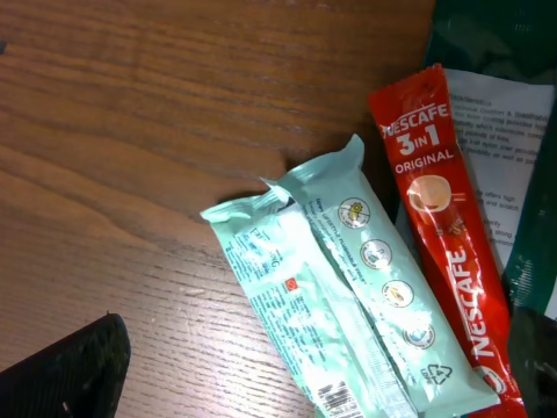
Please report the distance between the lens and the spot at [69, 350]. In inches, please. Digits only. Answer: 3
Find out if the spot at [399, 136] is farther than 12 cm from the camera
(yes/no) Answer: Yes
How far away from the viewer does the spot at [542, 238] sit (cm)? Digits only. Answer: 15
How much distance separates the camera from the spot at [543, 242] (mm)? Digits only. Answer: 147
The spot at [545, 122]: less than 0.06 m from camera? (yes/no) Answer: No
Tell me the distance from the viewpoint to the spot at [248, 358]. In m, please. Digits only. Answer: 0.20
